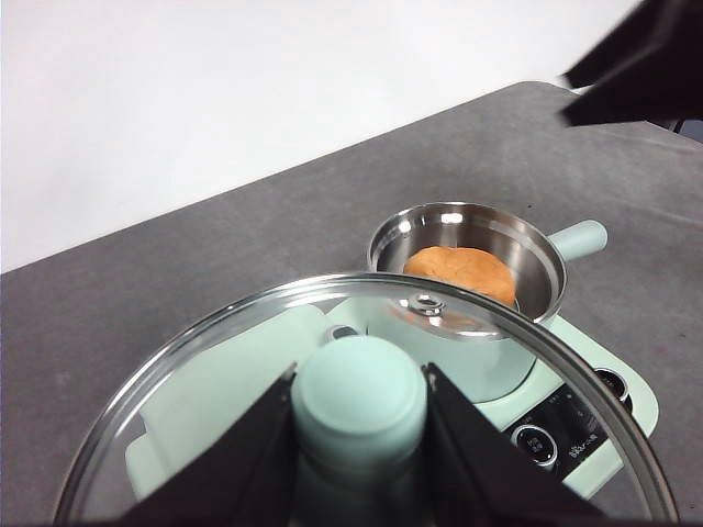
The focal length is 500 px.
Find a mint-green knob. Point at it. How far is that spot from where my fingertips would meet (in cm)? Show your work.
Where the fingertips would meet: at (363, 383), depth ≈ 12.3 cm
Mint-green knob: at (359, 390), depth ≈ 10.7 cm
Forward = object depth − fingertip depth = 10.7 − 12.3 = -1.6 cm
Right of the fingertips ≈ -0.1 cm
Down from the fingertips ≈ -0.3 cm
Total distance = √(forward² + right² + down²) = √((-1.6)² + (-0.1)² + (-0.3)²) = 1.6 cm
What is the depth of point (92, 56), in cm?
53.2
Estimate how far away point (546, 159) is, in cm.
78.9
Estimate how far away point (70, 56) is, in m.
0.519
